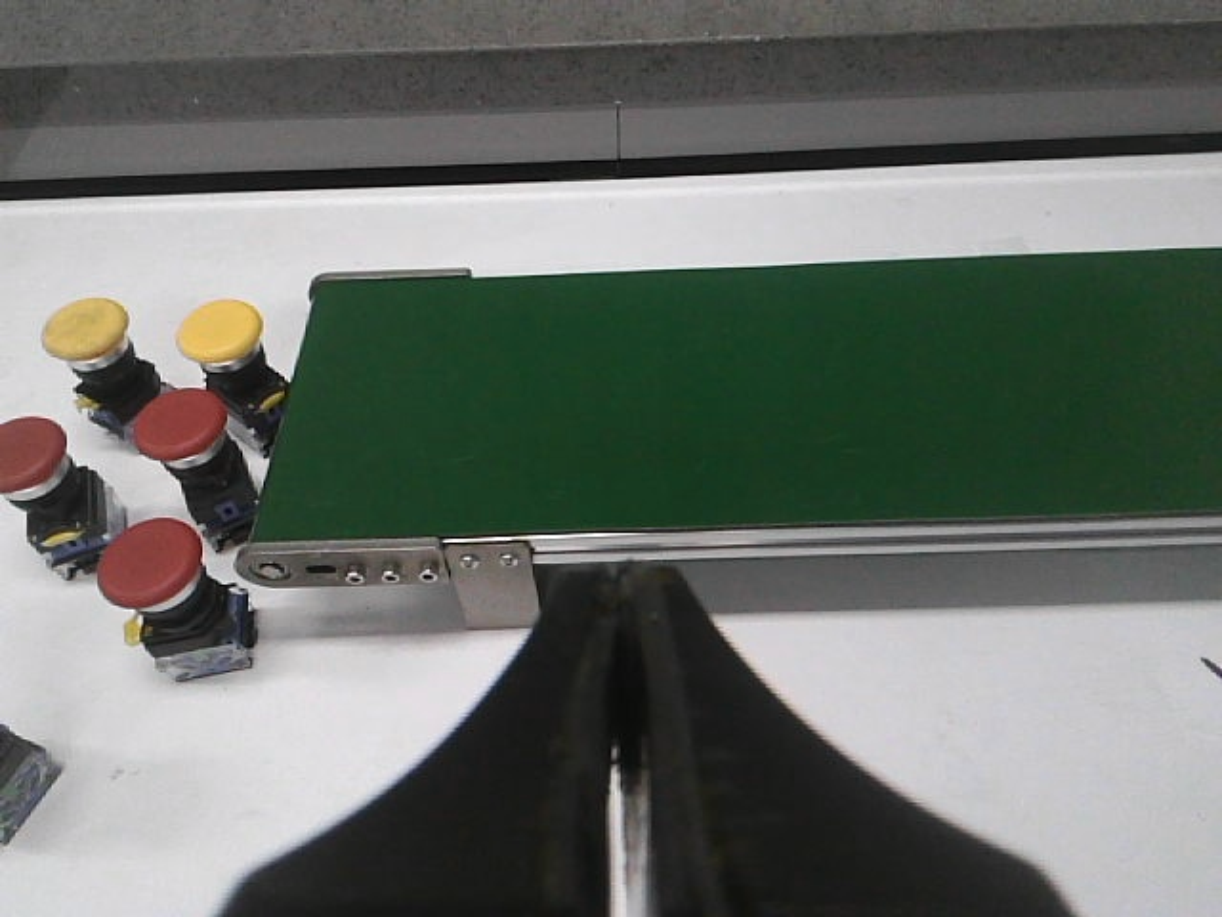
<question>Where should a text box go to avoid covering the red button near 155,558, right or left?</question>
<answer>Right</answer>
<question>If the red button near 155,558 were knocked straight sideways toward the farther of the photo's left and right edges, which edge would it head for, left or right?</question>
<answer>Right</answer>
